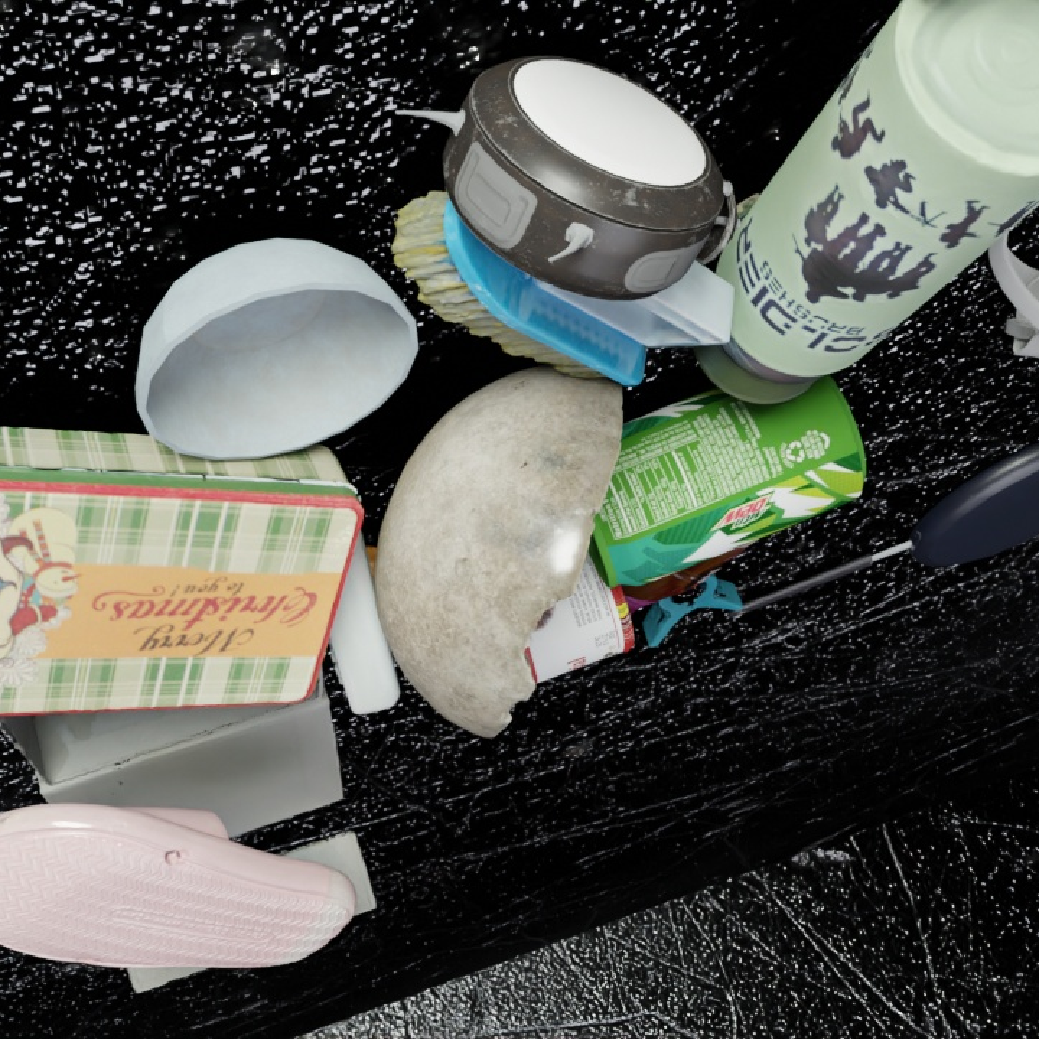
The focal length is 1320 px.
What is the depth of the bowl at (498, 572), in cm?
60.1
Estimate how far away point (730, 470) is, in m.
0.66
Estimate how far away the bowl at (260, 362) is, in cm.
49.5
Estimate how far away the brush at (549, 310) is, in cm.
49.4
